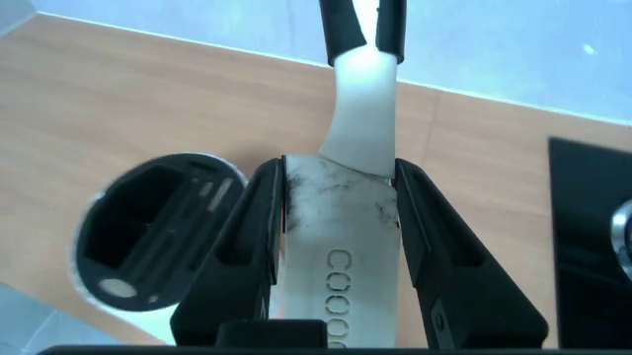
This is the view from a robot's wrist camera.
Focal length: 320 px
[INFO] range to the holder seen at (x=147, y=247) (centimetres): 28.6
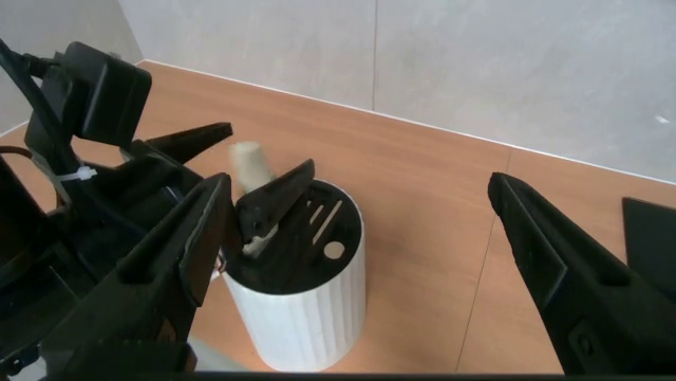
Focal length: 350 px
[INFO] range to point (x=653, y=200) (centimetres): 60.2
